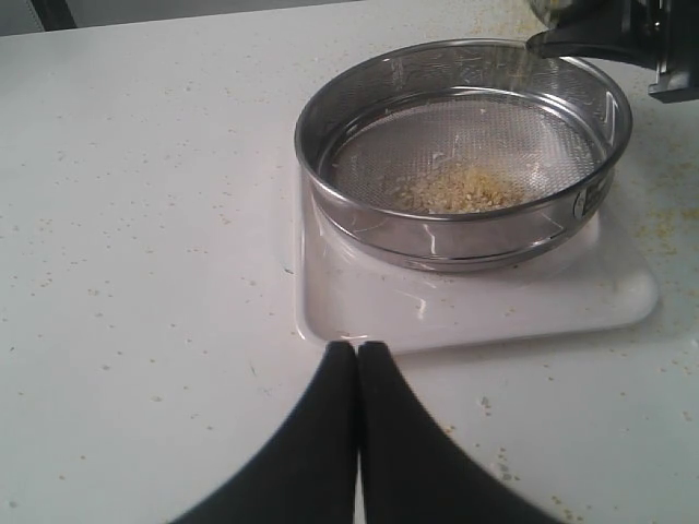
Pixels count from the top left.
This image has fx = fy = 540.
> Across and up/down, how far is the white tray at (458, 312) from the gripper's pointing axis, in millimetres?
59 mm to the right / 71 mm down
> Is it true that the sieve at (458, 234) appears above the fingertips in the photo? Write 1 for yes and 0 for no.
1
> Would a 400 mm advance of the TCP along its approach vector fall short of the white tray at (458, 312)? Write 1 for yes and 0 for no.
0
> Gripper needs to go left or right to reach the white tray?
right
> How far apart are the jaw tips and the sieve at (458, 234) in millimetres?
173 mm
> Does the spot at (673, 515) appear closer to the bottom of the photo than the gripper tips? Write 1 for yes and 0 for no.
1
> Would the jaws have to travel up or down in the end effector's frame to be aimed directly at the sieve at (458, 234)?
down
